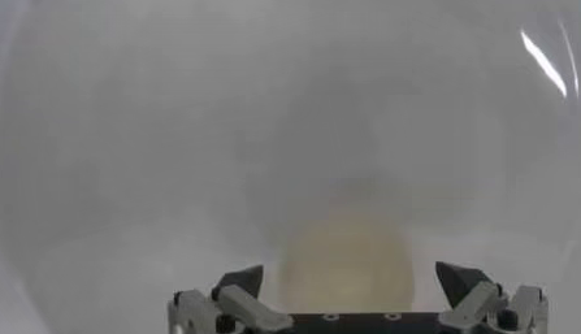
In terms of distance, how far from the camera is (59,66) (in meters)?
0.21

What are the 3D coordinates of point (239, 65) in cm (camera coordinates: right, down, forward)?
(-2.6, -5.3, 22.8)

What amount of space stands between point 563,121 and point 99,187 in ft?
0.87

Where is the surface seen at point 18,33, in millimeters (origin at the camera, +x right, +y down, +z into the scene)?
(-120, -59, 203)

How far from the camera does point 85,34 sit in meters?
0.21

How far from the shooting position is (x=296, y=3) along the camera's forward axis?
0.23 metres

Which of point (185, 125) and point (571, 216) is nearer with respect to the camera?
point (185, 125)

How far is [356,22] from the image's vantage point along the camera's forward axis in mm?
233

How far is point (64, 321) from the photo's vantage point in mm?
226

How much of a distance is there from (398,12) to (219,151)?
124 millimetres

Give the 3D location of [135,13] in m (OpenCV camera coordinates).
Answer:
(-0.074, -0.074, 0.215)

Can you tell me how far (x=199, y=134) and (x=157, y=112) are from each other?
2.3 cm

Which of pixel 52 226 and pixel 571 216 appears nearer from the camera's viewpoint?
pixel 52 226

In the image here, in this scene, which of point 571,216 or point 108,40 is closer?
point 108,40

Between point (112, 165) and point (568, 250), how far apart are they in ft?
0.90

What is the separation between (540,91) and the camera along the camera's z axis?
9.51 inches

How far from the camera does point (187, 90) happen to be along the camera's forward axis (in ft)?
0.74

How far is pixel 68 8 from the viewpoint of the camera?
0.21m

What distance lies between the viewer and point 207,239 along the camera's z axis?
0.23 meters

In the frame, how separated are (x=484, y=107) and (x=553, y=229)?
0.297 ft

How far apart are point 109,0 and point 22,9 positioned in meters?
0.04
